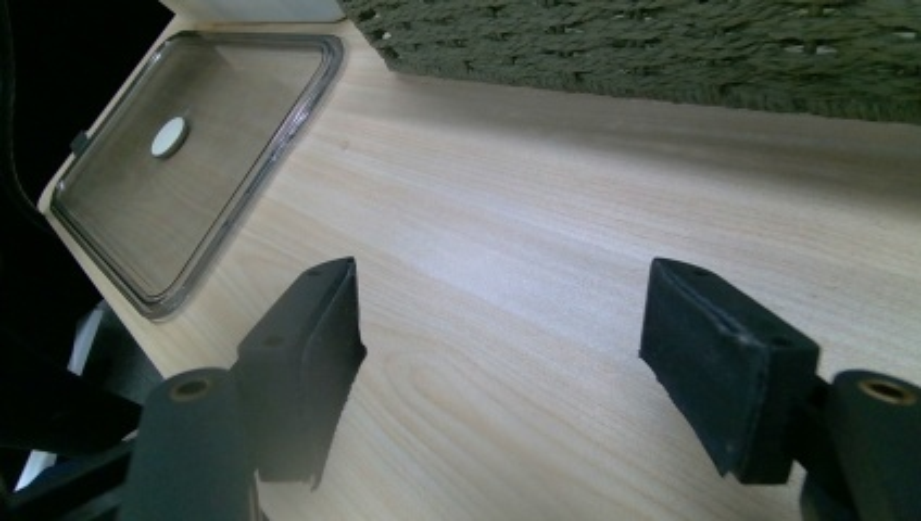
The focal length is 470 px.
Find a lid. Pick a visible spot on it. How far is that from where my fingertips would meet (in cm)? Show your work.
Where the fingertips would meet: at (496, 286), depth ≈ 11.2 cm
Lid: at (155, 189), depth ≈ 34.0 cm
Ahead = object depth - fingertip depth = 34.0 - 11.2 = 22.8 cm
Right of the fingertips ≈ -22.9 cm
Down from the fingertips ≈ -5.7 cm
Total distance = √(ahead² + right² + down²) = √(22.8² + (-22.9)² + (-5.7)²) = 32.8 cm
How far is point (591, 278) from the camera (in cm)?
15.1
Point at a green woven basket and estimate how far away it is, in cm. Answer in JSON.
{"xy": [819, 57], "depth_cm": 12.1}
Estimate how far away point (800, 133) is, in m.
0.138
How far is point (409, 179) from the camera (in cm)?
21.4
